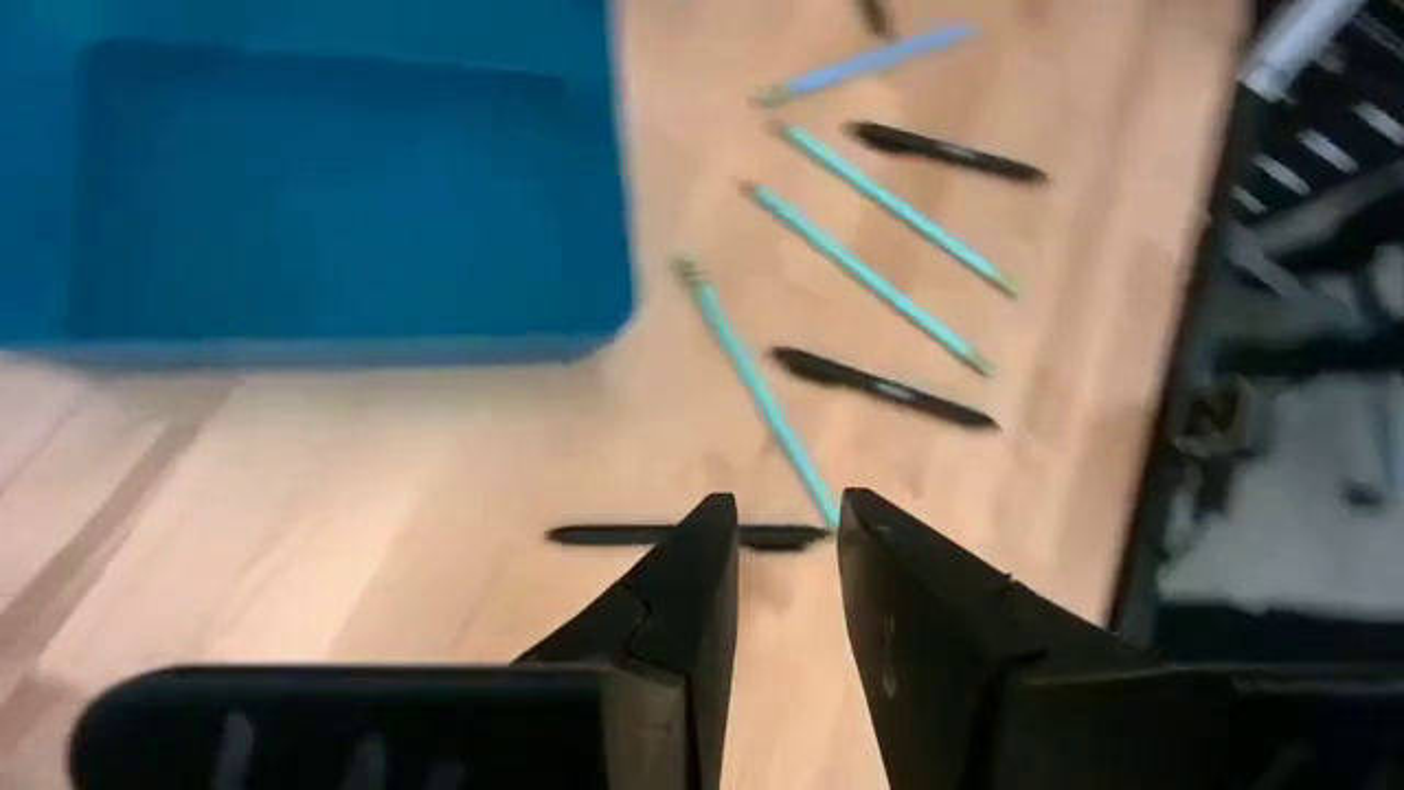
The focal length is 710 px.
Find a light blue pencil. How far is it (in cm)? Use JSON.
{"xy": [762, 196], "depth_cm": 41.7}
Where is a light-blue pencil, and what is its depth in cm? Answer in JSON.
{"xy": [793, 132], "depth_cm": 43.3}
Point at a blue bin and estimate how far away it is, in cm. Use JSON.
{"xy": [314, 174], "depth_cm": 34.9}
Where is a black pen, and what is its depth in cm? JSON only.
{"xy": [817, 369], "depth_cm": 39.7}
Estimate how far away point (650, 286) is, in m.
0.387
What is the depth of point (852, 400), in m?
0.405
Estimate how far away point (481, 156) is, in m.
0.375
